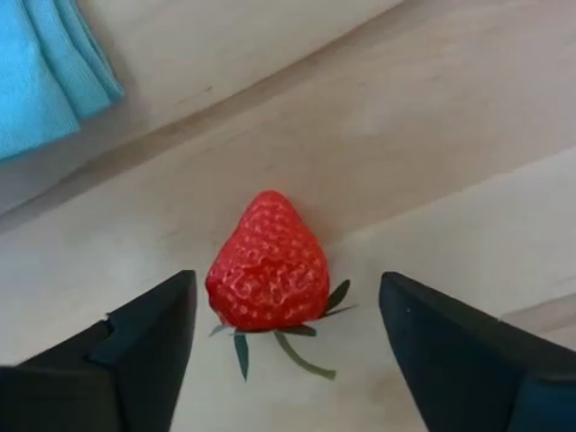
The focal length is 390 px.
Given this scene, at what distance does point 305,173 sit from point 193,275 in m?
0.050

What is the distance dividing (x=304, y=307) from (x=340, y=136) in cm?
5.7

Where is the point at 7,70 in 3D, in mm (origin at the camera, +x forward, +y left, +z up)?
(92, 71, 37)

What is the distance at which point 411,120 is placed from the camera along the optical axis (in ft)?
0.409

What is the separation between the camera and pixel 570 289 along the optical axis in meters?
0.139

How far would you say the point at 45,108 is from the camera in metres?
0.093

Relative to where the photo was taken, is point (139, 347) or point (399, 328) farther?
point (399, 328)

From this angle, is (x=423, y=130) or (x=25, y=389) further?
(x=423, y=130)

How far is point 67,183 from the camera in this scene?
0.409 feet

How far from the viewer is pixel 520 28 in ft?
0.386

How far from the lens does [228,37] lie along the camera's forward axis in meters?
0.115

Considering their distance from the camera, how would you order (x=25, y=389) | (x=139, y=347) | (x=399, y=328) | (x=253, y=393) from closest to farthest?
(x=25, y=389), (x=139, y=347), (x=399, y=328), (x=253, y=393)

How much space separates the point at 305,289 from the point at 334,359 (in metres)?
0.065

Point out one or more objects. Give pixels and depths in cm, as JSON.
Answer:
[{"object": "red seeded strawberry", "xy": [269, 264], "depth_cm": 9.3}, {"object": "pale wooden counter", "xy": [491, 132], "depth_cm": 12.8}]

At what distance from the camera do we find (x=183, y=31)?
0.114 metres

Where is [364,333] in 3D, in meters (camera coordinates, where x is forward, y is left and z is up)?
(0.145, -0.028, -0.043)

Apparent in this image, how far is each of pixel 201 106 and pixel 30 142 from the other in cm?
4.9

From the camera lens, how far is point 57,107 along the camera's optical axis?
94 mm
